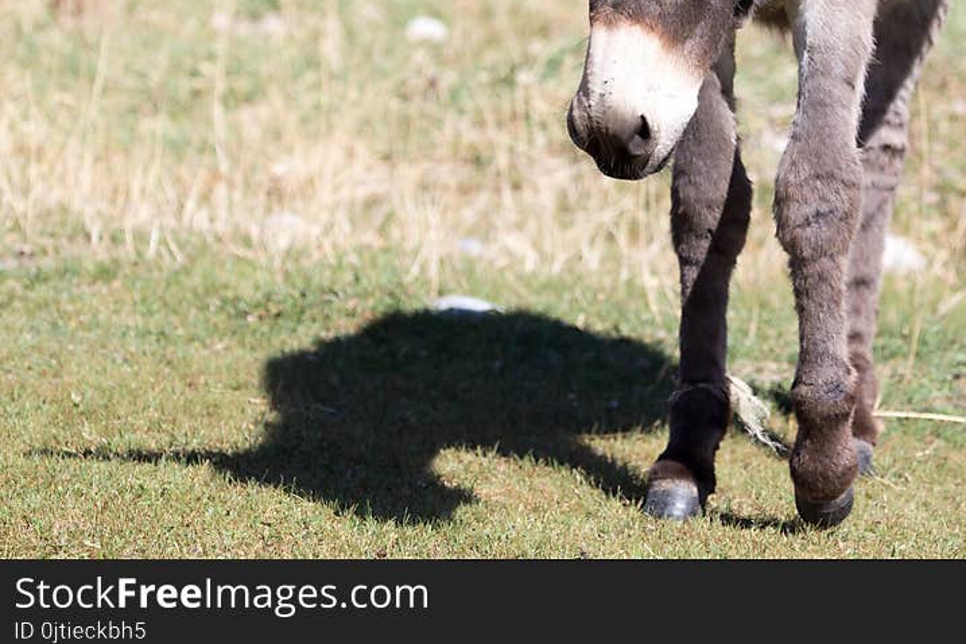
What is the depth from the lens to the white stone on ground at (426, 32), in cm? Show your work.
Edge pixels: (405, 29), (448, 31)
Real size across the line of sight ≈ 25.2 cm
Size in pixels = √((448 − 405)² + (31 − 29)²) = 43 px
Focal length ≈ 3910 px
Distance = focal length × real size / size in pixels = 3910 × 25.2 / 43 = 2291.4 cm
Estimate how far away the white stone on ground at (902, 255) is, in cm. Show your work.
Edge pixels: (883, 257), (925, 257)
Real size across the line of sight ≈ 20.1 cm
Size in pixels = 925 − 883 = 42 px
Distance = focal length × real size / size in pixels = 3910 × 20.1 / 42 = 1871.2 cm
